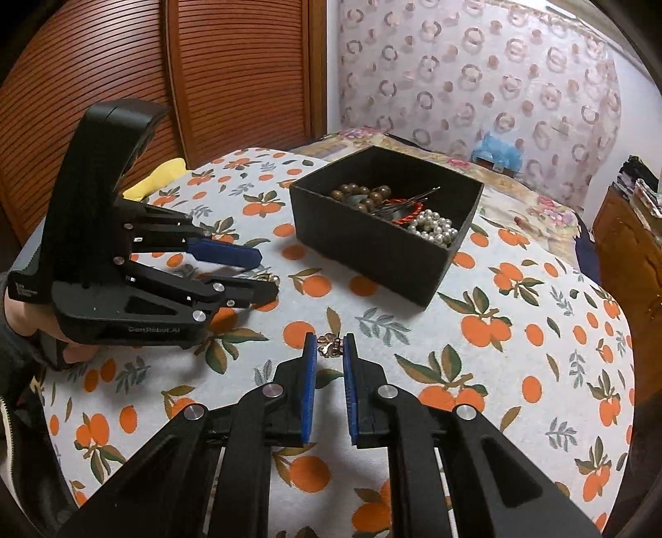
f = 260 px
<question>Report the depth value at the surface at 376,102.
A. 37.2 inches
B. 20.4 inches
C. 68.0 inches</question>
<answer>C. 68.0 inches</answer>
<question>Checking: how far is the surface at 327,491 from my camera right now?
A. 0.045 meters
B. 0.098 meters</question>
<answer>B. 0.098 meters</answer>
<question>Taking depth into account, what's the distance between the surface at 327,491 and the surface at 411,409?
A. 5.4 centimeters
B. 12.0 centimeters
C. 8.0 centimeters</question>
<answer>C. 8.0 centimeters</answer>
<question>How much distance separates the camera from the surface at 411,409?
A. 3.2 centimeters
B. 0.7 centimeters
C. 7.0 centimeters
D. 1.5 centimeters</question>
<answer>C. 7.0 centimeters</answer>
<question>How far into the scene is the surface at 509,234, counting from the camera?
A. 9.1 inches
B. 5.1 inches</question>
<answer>A. 9.1 inches</answer>
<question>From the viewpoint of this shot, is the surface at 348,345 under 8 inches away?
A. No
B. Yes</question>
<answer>B. Yes</answer>
